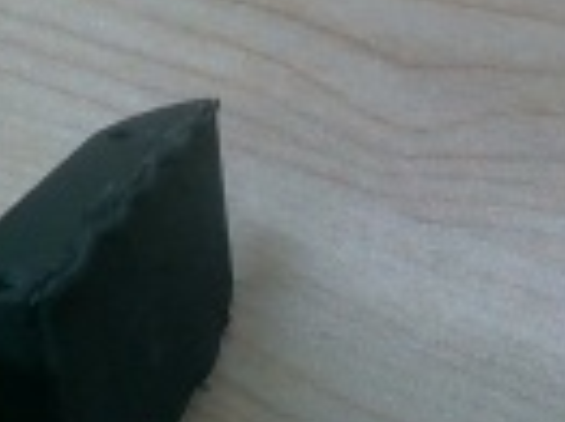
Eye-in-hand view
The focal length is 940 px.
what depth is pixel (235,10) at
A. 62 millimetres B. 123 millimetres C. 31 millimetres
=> B
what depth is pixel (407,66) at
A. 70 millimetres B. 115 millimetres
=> B
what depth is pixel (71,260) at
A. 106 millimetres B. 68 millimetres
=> B
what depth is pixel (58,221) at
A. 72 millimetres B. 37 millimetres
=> A
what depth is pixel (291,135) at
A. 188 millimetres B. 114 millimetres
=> B
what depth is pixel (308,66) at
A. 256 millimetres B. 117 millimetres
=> B
